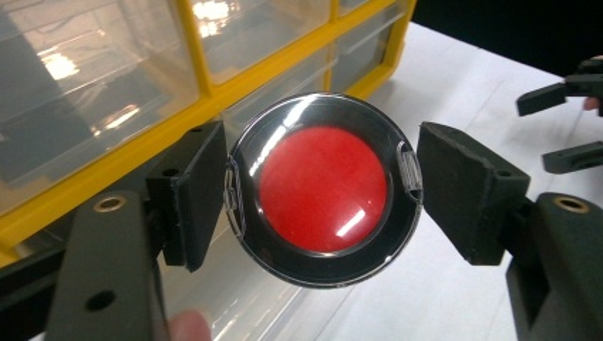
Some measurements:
Operator: Give the pixel coordinates of the small round container. Answer in JSON.
Robot: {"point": [323, 189]}
